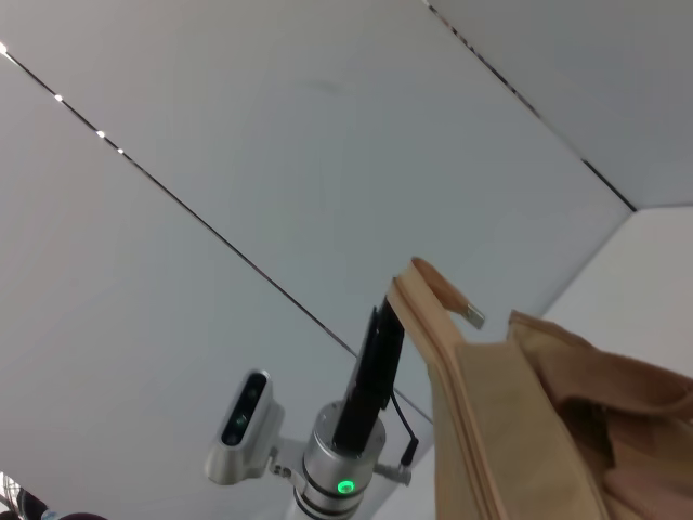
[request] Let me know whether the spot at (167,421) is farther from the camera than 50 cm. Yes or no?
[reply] Yes
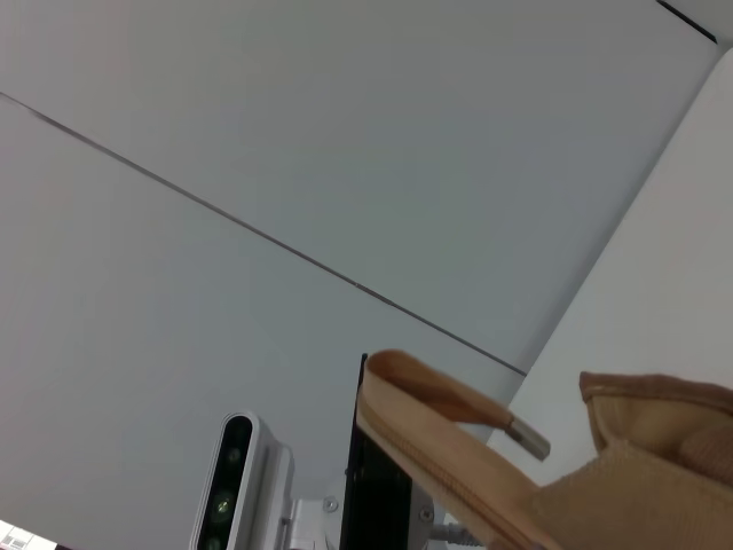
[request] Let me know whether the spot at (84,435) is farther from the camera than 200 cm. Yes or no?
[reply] No
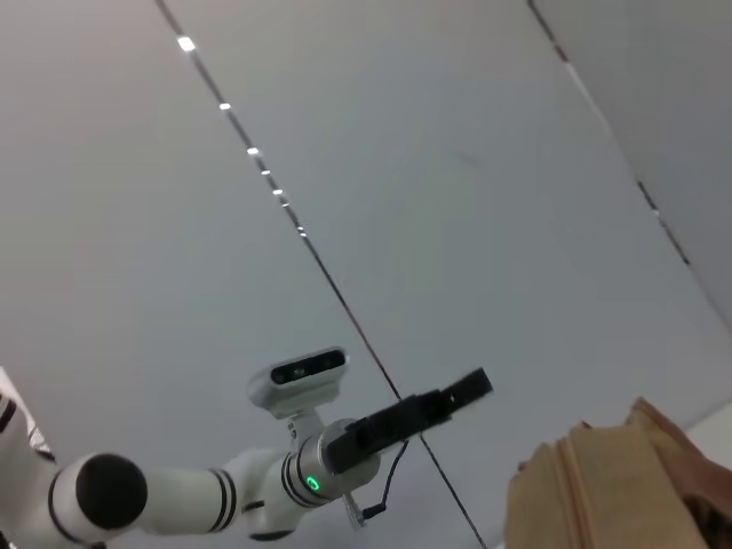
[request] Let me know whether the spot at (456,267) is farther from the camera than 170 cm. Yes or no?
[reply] No
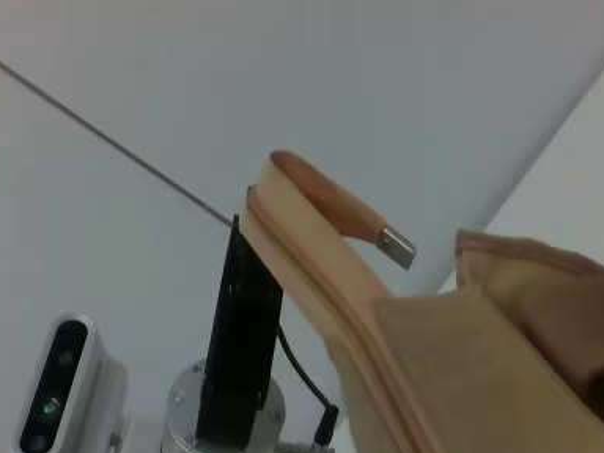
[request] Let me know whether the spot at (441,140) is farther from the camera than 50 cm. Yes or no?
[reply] Yes
